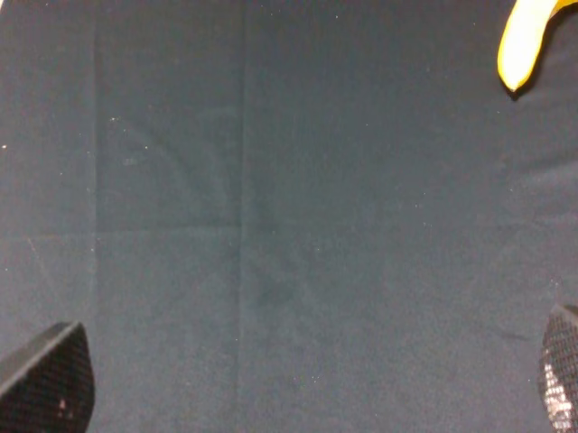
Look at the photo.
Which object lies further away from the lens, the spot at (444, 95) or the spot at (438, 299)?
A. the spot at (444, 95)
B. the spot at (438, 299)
A
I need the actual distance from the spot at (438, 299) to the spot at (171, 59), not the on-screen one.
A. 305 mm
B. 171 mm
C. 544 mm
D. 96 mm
A
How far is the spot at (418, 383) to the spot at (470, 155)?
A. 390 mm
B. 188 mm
B
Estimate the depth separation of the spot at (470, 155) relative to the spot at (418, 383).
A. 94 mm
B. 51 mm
A
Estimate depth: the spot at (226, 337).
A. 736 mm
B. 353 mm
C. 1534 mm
B
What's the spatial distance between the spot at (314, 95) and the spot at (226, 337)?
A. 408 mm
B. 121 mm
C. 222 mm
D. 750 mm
C
